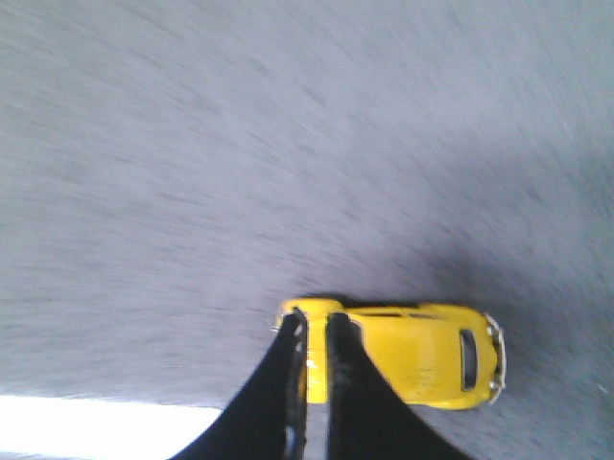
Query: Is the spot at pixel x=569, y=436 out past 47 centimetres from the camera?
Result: no
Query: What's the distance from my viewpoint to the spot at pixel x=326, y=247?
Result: 24.7 centimetres
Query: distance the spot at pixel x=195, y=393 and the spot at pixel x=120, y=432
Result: 3.9 centimetres
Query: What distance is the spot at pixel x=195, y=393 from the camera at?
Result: 23.1 centimetres
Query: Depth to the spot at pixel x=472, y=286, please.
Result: 24.2 centimetres
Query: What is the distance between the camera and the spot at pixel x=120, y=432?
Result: 22.8 centimetres
